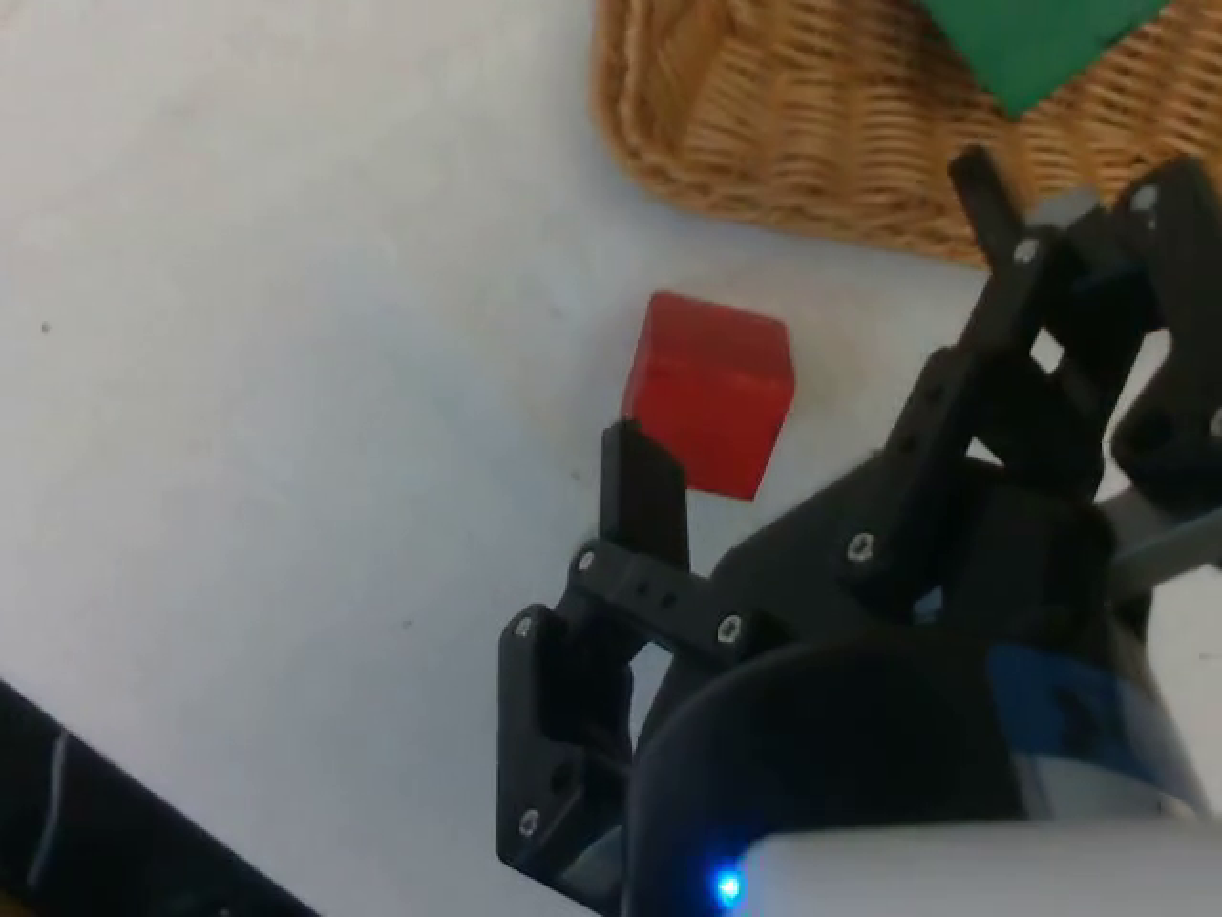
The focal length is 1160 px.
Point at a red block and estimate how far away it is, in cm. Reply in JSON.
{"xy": [711, 383], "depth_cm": 37.2}
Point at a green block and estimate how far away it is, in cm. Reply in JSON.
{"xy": [1024, 48], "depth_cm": 29.5}
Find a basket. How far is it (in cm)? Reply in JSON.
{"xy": [799, 115], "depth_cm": 34.7}
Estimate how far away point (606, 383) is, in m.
0.43
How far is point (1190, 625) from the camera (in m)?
0.48
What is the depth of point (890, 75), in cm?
35.2
